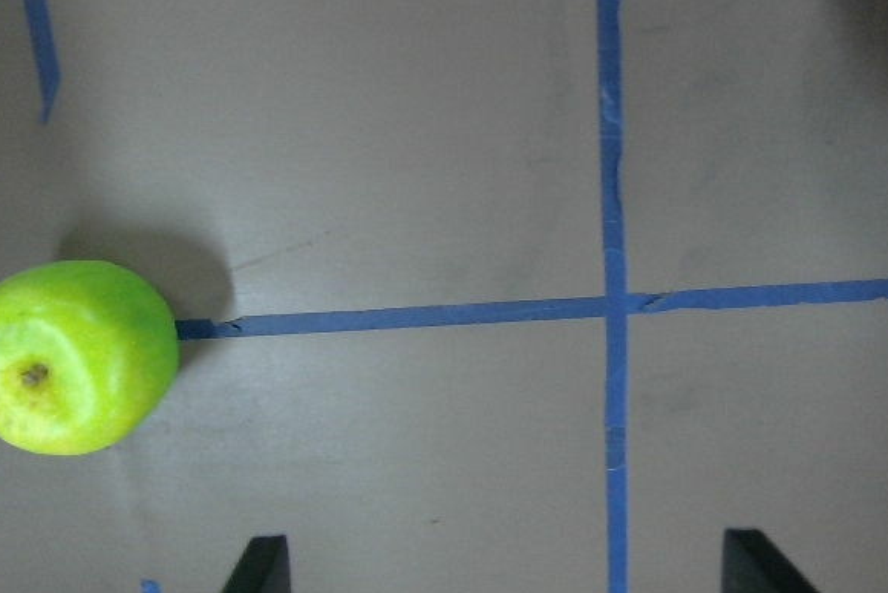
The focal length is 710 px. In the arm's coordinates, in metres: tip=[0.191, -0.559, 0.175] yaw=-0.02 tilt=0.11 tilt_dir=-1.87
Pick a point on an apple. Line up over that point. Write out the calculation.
Apple: pixel (66, 354)
Spot straight below the gripper: (486, 343)
Offset right in the image ≈ -0.165 m
Offset up in the image ≈ 0.014 m
Image right, in the arm's axes = (cos(yaw), sin(yaw)) = (cos(-0.02), sin(-0.02)) = (1.000, -0.020)
Image up, in the arm's axes = (-sin(yaw), cos(yaw)) = (0.020, 1.000)
Move = offset right × image right + offset up × image up = -0.165 × (1.000, -0.020) + 0.014 × (0.020, 1.000) = (-0.165, 0.017) m
New position = tip + move = (0.191, -0.559) + (-0.165, 0.017) = (0.026, -0.542) m
Distance to move = √((-0.165)² + 0.017²) = 0.166 m
Lined up before moving (within 0.02 m)? 0.166 ≥ 0.02, so no
